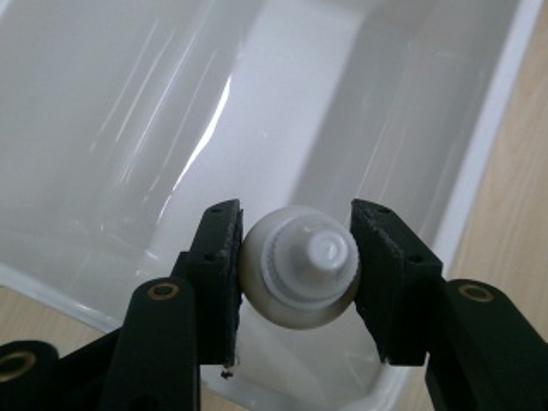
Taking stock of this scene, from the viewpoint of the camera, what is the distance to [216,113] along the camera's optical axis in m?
0.258

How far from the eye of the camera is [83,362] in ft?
0.203

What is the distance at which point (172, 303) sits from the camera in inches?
2.56

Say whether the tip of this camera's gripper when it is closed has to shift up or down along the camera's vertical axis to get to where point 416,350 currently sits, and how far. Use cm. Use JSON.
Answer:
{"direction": "down", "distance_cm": 2.4}

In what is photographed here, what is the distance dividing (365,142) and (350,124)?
1.7 centimetres

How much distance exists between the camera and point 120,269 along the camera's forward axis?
23.9 centimetres

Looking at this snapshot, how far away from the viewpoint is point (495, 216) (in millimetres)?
250

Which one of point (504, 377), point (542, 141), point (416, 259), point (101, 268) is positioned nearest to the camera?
point (504, 377)

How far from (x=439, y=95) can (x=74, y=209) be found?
0.854ft

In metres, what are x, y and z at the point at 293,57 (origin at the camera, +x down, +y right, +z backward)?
(-0.106, 0.014, -0.266)

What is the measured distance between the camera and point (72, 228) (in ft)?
0.778

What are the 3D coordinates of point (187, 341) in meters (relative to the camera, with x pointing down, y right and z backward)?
(0.021, -0.013, -0.056)

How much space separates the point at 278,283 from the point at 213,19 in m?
0.246

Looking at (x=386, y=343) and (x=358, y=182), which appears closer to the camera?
(x=386, y=343)

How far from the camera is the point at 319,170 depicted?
0.253 metres

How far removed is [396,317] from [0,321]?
10.31 inches

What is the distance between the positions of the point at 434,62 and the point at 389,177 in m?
0.092

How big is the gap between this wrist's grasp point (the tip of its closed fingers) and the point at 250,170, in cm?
14.4

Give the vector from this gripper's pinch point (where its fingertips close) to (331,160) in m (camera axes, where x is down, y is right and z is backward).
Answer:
(-0.037, 0.032, -0.141)

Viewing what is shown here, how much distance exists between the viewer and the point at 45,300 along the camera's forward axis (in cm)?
11.4

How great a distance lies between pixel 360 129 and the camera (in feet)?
0.847

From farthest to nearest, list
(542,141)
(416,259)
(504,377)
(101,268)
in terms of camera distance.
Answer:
(542,141), (101,268), (416,259), (504,377)

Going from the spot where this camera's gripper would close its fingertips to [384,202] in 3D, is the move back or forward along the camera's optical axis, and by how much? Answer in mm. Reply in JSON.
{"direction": "forward", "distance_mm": 137}

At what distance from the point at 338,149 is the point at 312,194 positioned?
0.036 m

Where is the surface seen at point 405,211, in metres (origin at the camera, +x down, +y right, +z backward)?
(0.004, 0.087, -0.249)

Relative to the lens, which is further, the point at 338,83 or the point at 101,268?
the point at 338,83

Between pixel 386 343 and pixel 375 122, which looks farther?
pixel 375 122
